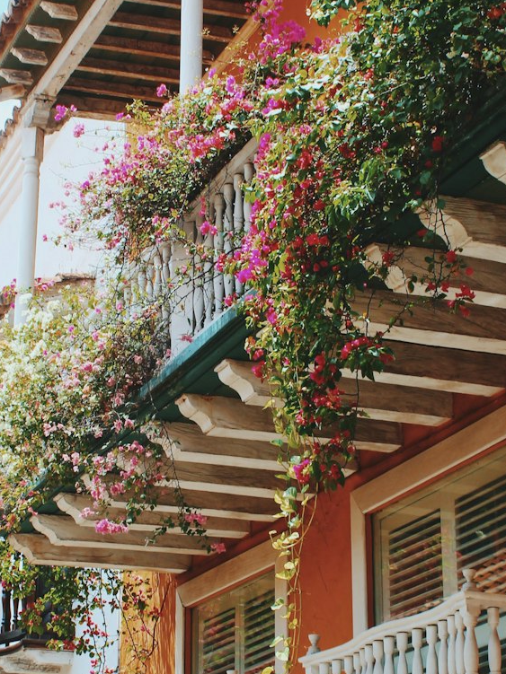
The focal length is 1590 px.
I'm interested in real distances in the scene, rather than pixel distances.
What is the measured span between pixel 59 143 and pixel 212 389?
29.0 feet

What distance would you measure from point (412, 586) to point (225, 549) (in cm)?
179

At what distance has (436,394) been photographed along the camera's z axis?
25.0 feet

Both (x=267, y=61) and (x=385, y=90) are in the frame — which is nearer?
(x=385, y=90)

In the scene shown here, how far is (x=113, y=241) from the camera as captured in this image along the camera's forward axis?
8.46 metres

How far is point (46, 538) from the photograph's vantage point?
9.81 meters

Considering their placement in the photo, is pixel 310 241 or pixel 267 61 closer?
pixel 310 241

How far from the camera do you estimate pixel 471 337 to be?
263 inches

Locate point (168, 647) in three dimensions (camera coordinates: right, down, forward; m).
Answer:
(-0.55, 2.04, 10.36)

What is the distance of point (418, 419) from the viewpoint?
7.60m

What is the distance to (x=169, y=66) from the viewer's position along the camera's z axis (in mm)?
11954

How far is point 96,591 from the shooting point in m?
11.5

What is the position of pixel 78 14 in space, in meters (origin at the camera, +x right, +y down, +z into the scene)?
(-1.17, -2.16, 10.66)

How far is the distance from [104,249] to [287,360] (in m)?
2.54

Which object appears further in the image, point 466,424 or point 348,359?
point 466,424

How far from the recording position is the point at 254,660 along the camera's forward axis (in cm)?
931

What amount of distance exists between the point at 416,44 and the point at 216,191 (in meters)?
2.56

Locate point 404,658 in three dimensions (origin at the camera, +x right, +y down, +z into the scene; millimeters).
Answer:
(672, 1423, 7029)

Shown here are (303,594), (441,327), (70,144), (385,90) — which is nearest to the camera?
(385,90)

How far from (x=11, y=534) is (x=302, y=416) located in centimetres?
400

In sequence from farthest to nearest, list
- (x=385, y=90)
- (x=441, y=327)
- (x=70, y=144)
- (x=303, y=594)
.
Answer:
(x=70, y=144), (x=303, y=594), (x=441, y=327), (x=385, y=90)

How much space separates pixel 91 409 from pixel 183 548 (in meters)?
1.47

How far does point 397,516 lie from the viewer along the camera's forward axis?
811 cm
